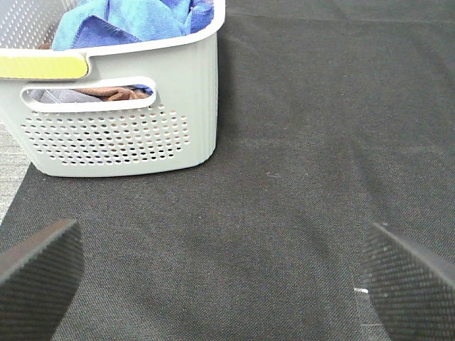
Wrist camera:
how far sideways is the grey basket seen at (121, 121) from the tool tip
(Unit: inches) left 4.1 inches
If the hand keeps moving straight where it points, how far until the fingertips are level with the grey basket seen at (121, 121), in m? 0.254 meters
